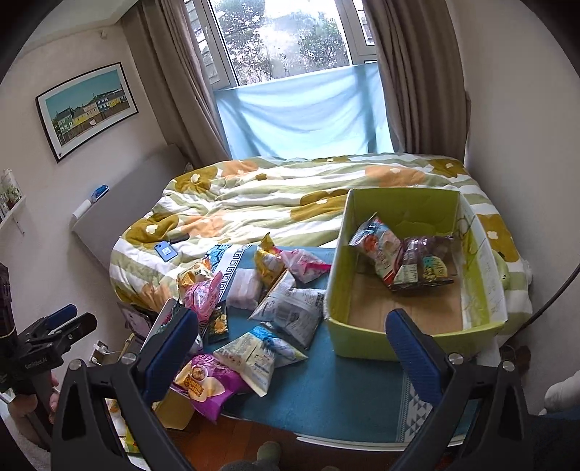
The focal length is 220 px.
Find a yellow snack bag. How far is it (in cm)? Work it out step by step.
Pixel: (268, 262)
Edge pixels: (256, 266), (279, 255)
Apparent size = sqrt((279 - 256)^2 + (266 - 255)^2) = 25 px
Physical size: about 5.1 cm
Distance from the camera = focal length * physical size / apparent size = 220 * 5.1 / 25 = 44.9 cm
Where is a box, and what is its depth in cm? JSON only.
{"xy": [464, 314], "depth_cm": 26.9}
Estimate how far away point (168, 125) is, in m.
1.26
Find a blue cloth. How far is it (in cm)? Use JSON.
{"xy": [325, 113], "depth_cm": 124.0}
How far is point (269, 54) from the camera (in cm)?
102.7
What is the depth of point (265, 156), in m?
1.47
